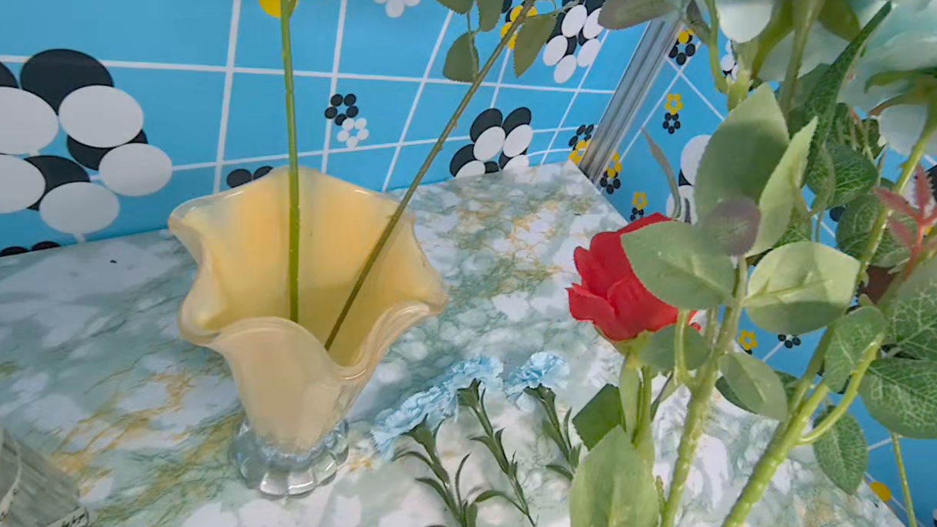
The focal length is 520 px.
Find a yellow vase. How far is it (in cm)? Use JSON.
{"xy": [300, 382], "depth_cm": 28.9}
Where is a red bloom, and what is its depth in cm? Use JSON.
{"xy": [613, 302], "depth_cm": 24.8}
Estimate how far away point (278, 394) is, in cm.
30.5
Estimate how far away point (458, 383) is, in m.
0.503
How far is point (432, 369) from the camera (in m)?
0.552
